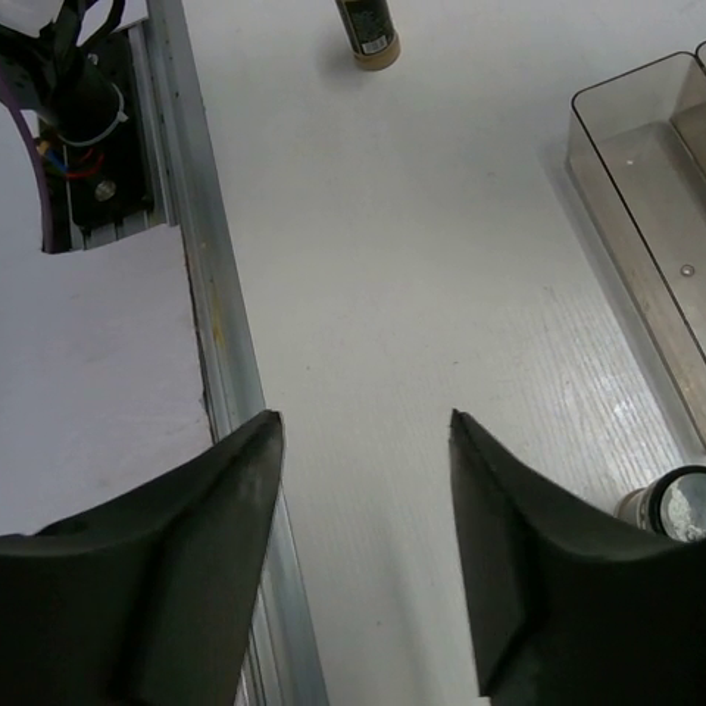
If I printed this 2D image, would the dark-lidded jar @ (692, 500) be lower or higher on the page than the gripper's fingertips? Lower
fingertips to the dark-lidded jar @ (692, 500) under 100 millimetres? No
